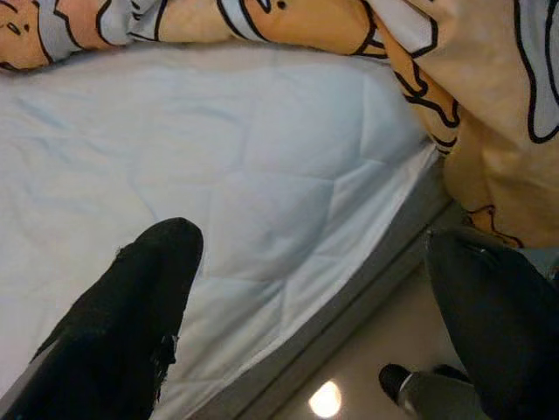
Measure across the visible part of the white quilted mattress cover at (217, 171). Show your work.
Physical size ≈ 36.8 cm
Edges: (217, 46), (217, 392)
Size in the image = 392 - 46 = 346 px
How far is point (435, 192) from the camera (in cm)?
46.7
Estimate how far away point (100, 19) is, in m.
0.403
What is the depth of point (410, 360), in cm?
77.5
